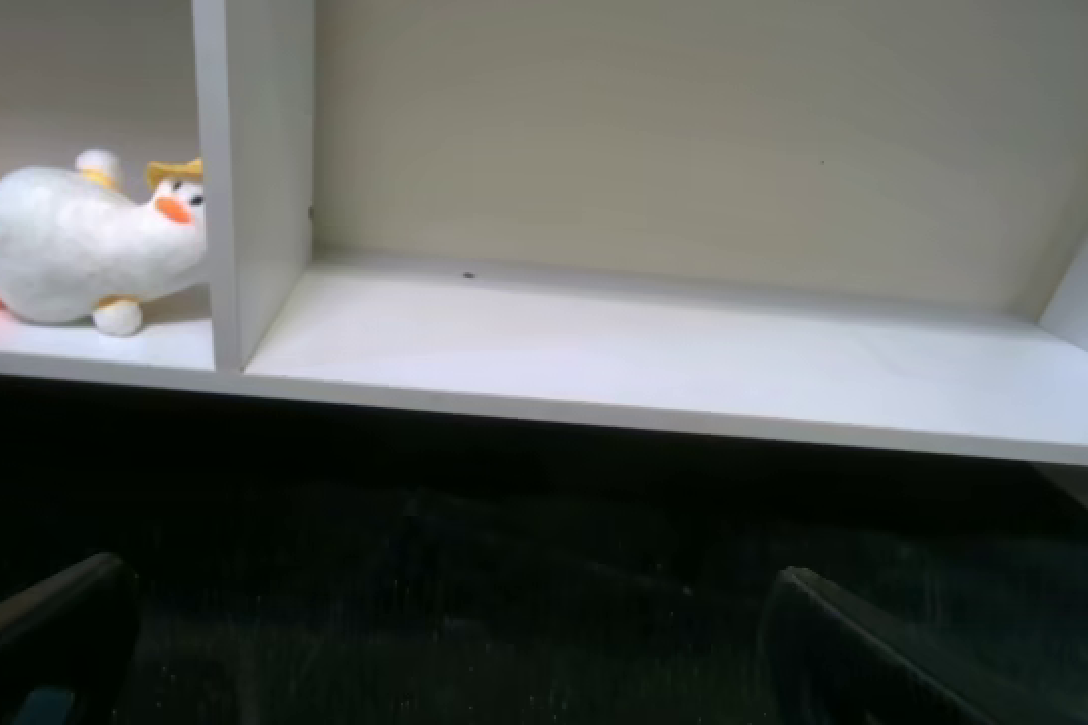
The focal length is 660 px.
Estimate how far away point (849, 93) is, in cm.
43.1
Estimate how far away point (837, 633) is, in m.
0.081
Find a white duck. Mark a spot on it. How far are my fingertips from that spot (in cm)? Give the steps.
Where the fingertips would meet: at (452, 571), depth ≈ 9.9 cm
White duck: at (87, 252), depth ≈ 30.2 cm
Forward = object depth − fingertip depth = 30.2 − 9.9 = 20.3 cm
Right of the fingertips ≈ -16.7 cm
Down from the fingertips ≈ -8.4 cm
Total distance = √(forward² + right² + down²) = √(20.3² + (-16.7)² + (-8.4)²) = 27.6 cm
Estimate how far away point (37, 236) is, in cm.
29.7
